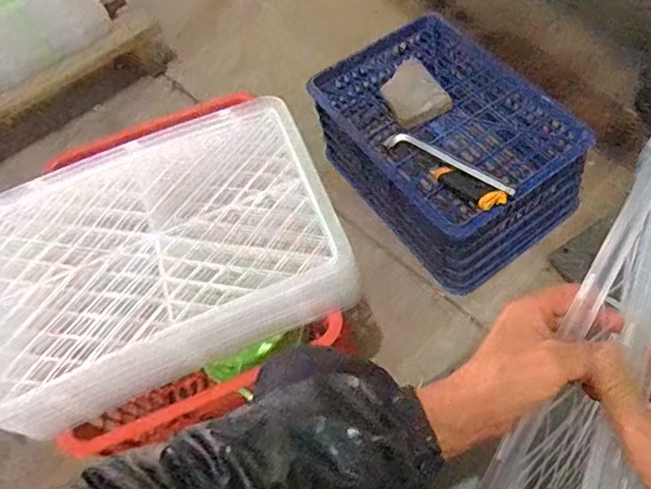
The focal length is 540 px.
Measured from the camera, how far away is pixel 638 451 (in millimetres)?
311

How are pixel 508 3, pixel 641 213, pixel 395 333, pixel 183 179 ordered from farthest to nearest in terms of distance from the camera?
pixel 508 3 → pixel 395 333 → pixel 183 179 → pixel 641 213

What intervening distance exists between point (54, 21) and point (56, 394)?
0.95m

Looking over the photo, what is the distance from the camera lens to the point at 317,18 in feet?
4.86

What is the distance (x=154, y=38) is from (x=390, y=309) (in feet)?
2.79

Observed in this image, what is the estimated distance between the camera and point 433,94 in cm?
92.8

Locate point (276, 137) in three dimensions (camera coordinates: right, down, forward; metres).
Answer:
(-0.061, -0.146, 0.754)

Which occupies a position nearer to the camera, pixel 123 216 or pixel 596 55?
pixel 123 216

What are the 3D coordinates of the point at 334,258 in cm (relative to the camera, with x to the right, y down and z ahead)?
(1.5, 1.5, 64.1)

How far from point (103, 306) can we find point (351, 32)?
1.05 m

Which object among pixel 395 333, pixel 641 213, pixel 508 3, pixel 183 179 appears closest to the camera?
pixel 641 213

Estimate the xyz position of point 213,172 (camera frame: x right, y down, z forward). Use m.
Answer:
(-0.141, -0.096, 0.754)

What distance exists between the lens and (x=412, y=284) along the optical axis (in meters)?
1.00

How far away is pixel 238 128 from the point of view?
776 millimetres

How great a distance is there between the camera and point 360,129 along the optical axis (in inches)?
44.19

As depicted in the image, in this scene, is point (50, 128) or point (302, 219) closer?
point (302, 219)

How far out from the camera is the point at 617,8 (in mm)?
1060

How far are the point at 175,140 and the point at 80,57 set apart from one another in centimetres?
69.4

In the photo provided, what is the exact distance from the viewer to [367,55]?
3.450ft

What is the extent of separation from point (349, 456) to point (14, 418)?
445 millimetres

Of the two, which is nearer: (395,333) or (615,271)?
(615,271)

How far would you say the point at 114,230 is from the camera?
741mm

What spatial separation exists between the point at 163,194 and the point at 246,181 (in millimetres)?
106
